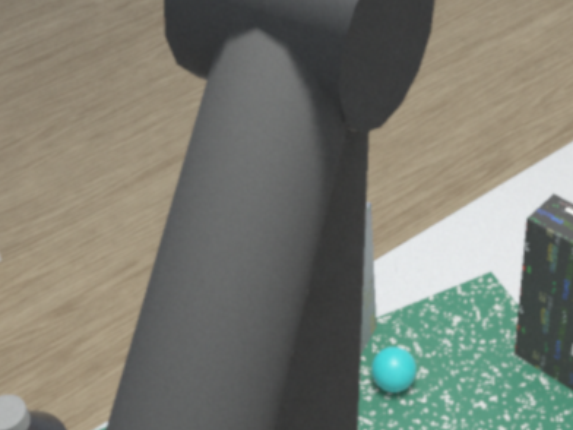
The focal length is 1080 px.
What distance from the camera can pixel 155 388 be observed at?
0.28 m

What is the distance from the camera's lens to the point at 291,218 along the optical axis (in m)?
0.30

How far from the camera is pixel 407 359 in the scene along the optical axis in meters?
0.89

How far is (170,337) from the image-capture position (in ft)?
0.93

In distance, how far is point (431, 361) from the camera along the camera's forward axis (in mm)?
928

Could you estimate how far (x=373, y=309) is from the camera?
93.8 cm

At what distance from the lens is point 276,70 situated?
0.30 m

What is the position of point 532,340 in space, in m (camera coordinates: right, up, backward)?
(0.205, -0.104, -0.893)

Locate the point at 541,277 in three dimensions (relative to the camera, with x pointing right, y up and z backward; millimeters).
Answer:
(200, -49, -837)

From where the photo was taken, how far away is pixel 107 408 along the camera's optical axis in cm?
202.3

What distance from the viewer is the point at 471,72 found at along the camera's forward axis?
266.1 cm
